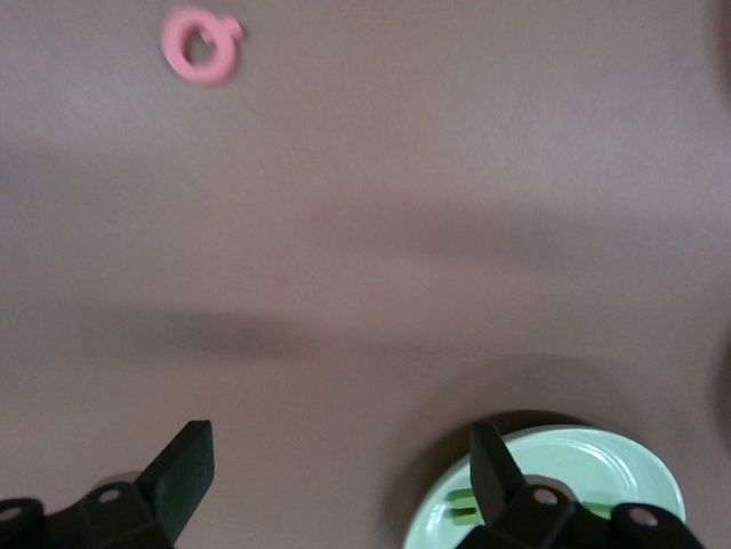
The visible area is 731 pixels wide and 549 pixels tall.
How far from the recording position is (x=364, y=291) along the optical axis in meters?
0.265

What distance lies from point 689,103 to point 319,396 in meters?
0.280

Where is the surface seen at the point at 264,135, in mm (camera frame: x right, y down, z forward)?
(-56, -77, 237)

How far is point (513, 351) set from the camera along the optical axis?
285 mm

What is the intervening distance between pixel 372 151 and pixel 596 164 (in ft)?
0.434

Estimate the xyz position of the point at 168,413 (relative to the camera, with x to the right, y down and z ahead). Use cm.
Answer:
(-12.5, 8.3, 27.3)

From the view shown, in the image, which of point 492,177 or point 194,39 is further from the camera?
point 492,177

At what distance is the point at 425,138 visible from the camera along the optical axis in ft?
0.804

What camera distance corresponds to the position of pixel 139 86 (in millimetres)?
225

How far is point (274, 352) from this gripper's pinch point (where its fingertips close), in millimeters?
117

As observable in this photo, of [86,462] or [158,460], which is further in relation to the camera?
[86,462]

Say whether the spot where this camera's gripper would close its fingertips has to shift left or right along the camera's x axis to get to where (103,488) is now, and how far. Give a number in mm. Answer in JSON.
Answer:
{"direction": "left", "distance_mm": 53}

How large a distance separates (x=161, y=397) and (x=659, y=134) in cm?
33.7

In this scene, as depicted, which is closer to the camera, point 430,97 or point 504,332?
point 430,97

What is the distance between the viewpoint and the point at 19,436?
26.8 cm

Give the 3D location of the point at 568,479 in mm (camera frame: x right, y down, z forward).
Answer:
(140, 141, 310)

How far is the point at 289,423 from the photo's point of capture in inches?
11.14

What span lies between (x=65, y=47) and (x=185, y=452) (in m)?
0.211

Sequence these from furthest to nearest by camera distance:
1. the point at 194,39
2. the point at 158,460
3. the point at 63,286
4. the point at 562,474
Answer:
the point at 562,474 > the point at 63,286 > the point at 194,39 > the point at 158,460

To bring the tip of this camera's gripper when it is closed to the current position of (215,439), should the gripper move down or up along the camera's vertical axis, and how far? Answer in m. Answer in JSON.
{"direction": "down", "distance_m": 0.040}

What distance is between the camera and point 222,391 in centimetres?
27.3

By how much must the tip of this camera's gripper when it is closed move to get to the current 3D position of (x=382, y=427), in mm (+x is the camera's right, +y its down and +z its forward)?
(19, 35, 126)

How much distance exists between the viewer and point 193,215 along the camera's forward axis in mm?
244

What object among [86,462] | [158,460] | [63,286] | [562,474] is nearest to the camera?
[158,460]

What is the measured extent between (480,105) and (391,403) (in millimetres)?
187

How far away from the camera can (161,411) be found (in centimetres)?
27.2

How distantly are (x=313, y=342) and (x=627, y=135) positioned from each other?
22.1 cm
